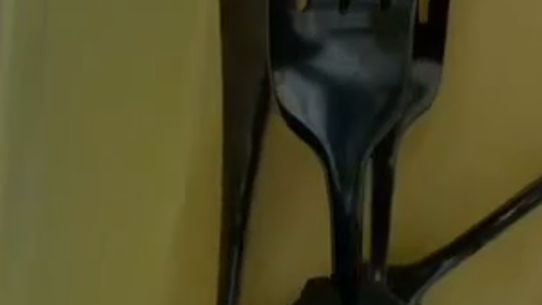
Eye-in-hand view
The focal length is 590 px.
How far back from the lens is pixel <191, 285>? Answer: 15.8 cm.
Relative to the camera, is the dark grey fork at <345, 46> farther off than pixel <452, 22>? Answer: No.
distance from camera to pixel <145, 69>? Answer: 15.6 cm.
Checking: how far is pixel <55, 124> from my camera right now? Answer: 16.2 cm.
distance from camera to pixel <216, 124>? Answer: 15.3 cm.
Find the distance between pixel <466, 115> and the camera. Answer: 14.1 cm.
